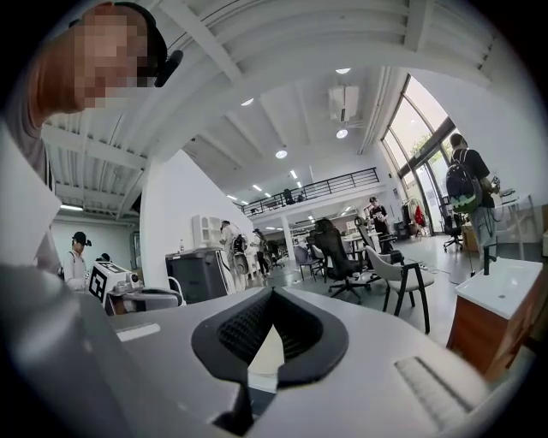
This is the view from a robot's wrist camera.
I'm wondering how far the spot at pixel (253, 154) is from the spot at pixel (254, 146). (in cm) 63.2 cm
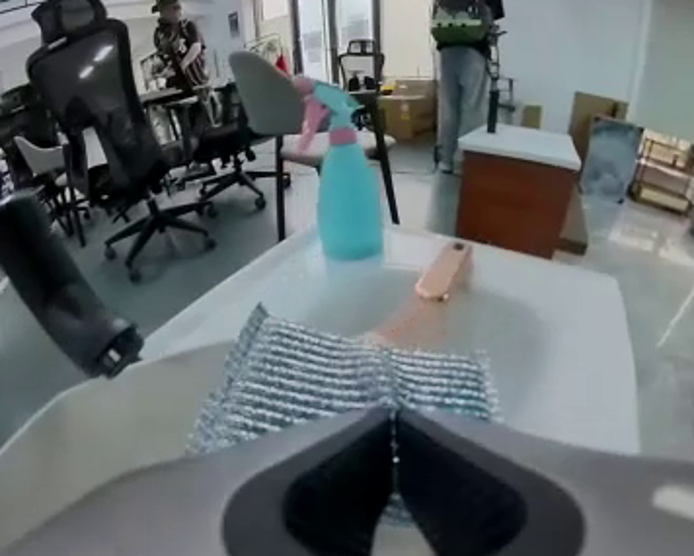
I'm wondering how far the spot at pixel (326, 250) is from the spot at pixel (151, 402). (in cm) 24.6 cm
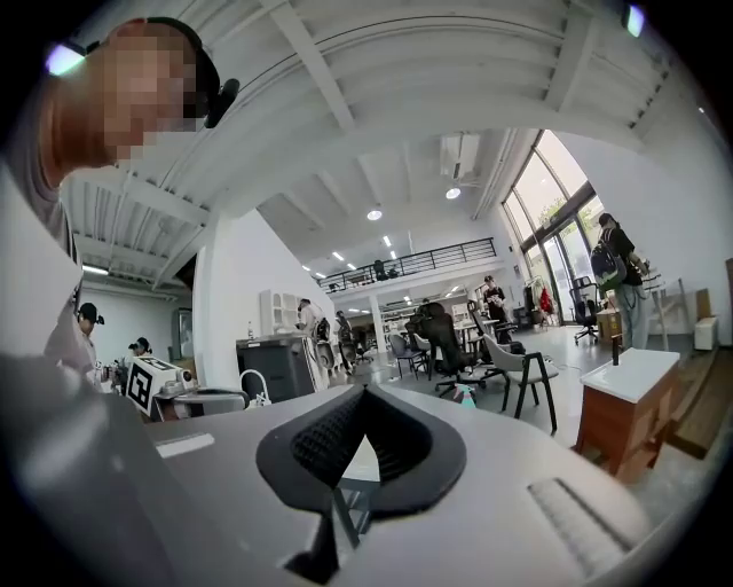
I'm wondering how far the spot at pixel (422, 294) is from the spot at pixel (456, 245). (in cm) 255.5 cm
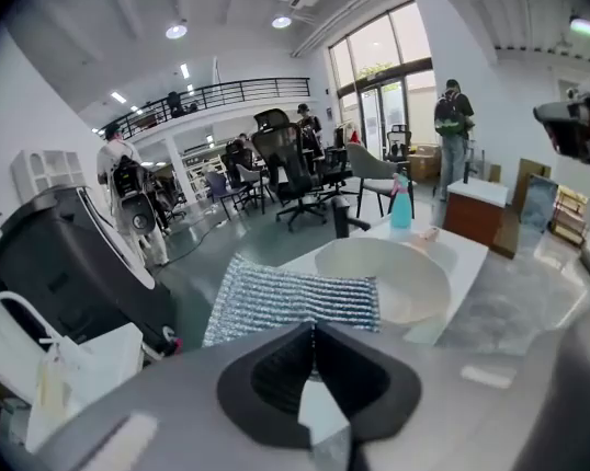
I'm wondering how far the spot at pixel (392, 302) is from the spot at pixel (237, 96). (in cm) 679.5 cm
